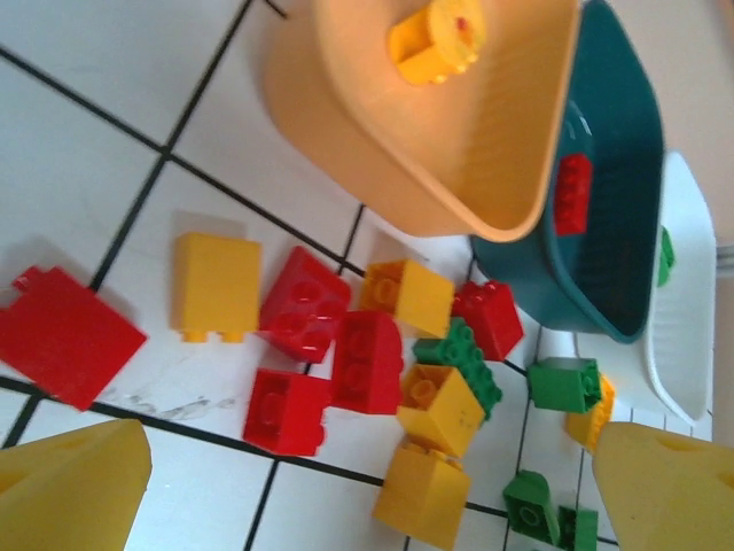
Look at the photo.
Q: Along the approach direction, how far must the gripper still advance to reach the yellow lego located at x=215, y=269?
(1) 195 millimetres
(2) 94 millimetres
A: 2
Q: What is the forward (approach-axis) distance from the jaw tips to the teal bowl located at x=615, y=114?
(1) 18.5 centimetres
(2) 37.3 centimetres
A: 2
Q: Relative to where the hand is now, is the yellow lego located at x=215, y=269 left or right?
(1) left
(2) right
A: 1
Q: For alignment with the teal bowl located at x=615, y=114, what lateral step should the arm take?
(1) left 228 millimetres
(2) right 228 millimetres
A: 2
